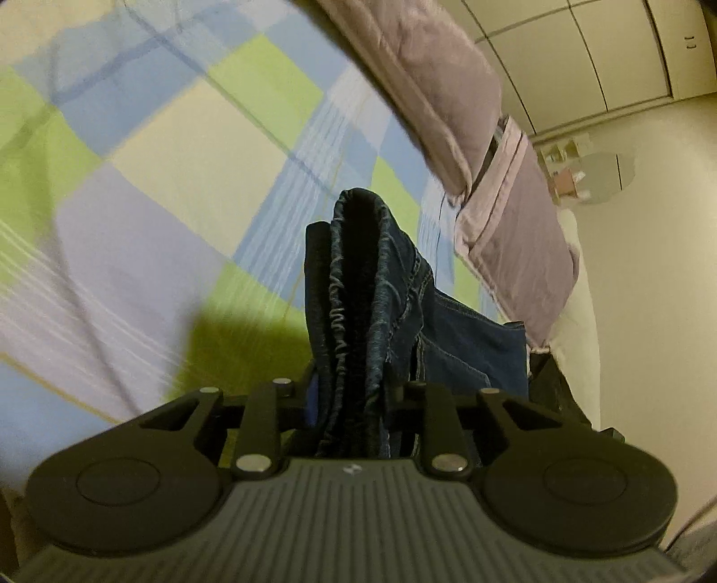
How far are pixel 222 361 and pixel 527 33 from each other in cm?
223.8

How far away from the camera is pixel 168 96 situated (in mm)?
247

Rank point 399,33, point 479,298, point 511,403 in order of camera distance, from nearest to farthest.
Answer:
point 511,403 < point 399,33 < point 479,298

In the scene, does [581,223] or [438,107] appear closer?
[438,107]

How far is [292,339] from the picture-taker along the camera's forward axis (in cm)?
30.9

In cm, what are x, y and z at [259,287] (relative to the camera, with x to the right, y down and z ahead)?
(-8.3, 0.0, 29.4)

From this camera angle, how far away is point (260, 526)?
0.04 m

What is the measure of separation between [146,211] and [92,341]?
108mm

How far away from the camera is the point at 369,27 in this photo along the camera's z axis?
18.50 inches

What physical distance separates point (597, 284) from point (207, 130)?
167.6 centimetres

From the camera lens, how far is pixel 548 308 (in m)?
1.05

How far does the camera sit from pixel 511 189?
0.77 meters

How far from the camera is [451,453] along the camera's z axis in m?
0.06

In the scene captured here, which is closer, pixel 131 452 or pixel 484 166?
pixel 131 452

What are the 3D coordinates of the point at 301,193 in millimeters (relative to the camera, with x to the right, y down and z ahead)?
(-58, -108, 371)

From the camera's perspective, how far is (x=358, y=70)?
1.790 ft

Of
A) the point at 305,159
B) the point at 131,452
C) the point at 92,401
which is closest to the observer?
the point at 131,452

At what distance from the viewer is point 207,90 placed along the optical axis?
28.5 centimetres

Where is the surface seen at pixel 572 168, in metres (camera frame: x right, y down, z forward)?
(1.394, -0.755, 1.682)

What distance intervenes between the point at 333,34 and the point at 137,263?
56.4 cm

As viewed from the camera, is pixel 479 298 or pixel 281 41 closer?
pixel 281 41

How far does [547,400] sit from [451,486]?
3.353 ft

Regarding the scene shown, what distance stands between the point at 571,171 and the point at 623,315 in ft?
3.26
